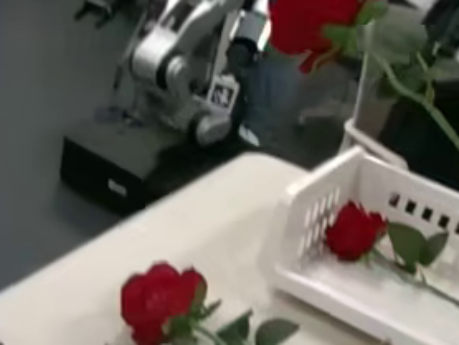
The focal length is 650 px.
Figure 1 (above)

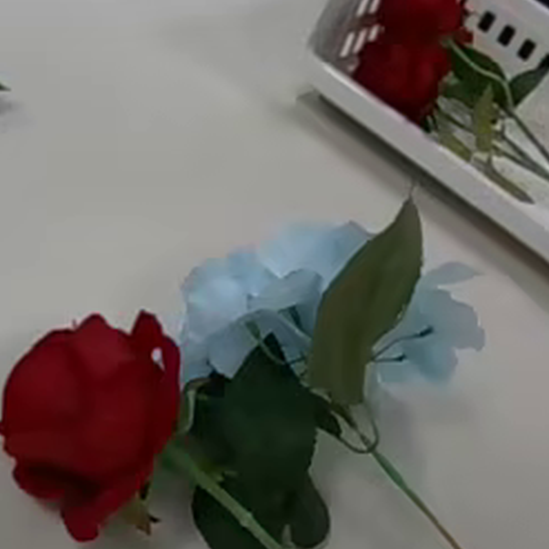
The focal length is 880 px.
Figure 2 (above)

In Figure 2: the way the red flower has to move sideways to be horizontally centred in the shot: left.
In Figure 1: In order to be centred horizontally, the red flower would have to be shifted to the left.
